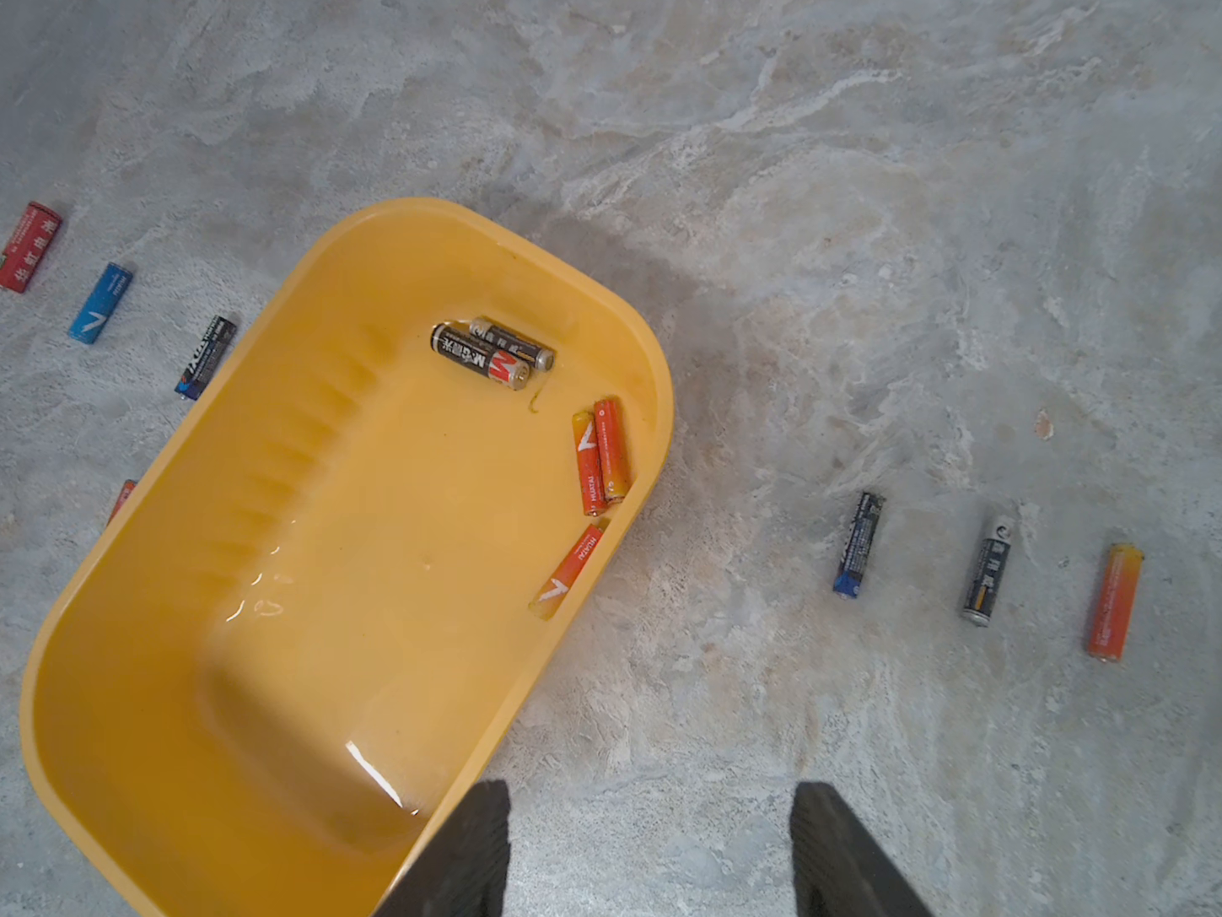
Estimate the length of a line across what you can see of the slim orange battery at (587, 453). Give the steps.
Real size: about 4.7 cm
Opposite edges: (581, 411), (596, 516)
Size in the image = sqrt((596 - 581)^2 + (516 - 411)^2) = 106 px
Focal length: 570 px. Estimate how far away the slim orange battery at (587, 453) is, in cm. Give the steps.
Depth = focal length * real size / size in the image = 570 * 4.7 / 106 = 25.3 cm
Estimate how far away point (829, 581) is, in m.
0.245
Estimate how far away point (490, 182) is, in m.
0.308
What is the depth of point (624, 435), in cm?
26.4
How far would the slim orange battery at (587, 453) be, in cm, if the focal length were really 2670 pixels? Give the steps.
Depth = focal length * real size / size in the image = 2670 * 4.7 / 106 = 118.4 cm
